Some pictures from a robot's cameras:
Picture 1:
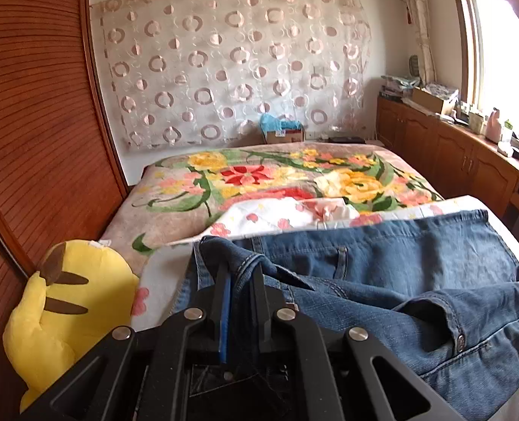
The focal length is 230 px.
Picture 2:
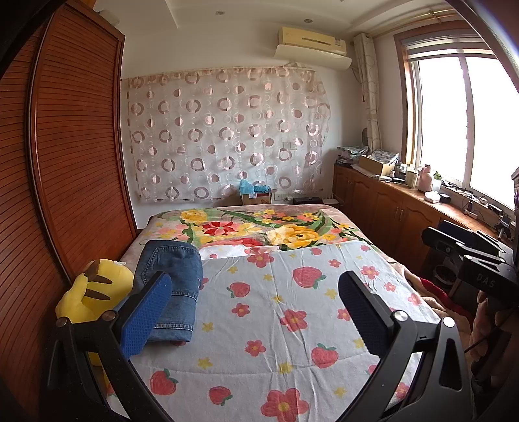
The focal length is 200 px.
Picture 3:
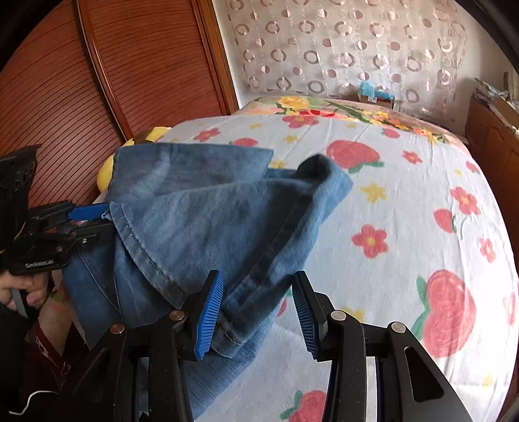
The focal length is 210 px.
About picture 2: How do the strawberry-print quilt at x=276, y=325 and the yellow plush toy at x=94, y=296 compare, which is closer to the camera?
The strawberry-print quilt
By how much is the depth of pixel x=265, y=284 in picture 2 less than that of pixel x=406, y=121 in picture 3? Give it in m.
0.574 metres
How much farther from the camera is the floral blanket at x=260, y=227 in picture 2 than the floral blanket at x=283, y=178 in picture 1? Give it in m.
0.266 metres
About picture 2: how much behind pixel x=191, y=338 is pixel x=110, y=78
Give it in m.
0.428 metres
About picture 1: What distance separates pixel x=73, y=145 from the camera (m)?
0.620 metres
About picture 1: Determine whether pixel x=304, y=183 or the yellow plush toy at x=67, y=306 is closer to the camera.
The yellow plush toy at x=67, y=306
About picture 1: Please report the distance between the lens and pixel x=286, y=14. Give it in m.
1.351 metres
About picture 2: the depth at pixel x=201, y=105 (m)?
1.764 metres
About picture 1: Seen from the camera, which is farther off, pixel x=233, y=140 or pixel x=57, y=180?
Pixel x=233, y=140
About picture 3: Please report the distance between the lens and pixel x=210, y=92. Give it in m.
1.090 metres
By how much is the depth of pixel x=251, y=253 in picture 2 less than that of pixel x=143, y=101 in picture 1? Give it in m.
0.653 metres
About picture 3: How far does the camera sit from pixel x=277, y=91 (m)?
1.933 metres
